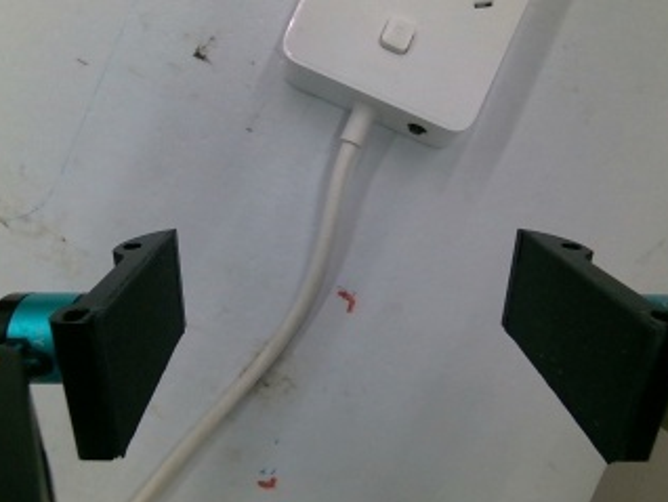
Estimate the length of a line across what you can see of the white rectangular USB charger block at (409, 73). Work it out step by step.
Actual size: about 8.6 cm
Endpoints: (288, 73), (494, 73)
Size in pixels = 494 - 288 = 206 px
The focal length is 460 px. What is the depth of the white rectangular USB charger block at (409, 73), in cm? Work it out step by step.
Distance = focal length * actual size / size in pixels = 460 * 8.6 / 206 = 19.2 cm
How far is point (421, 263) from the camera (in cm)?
21.6
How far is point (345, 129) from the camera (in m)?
0.20
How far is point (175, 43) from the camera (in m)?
0.22
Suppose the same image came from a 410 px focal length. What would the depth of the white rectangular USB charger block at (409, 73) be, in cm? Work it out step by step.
Distance = focal length * actual size / size in pixels = 410 * 8.6 / 206 = 17.1 cm
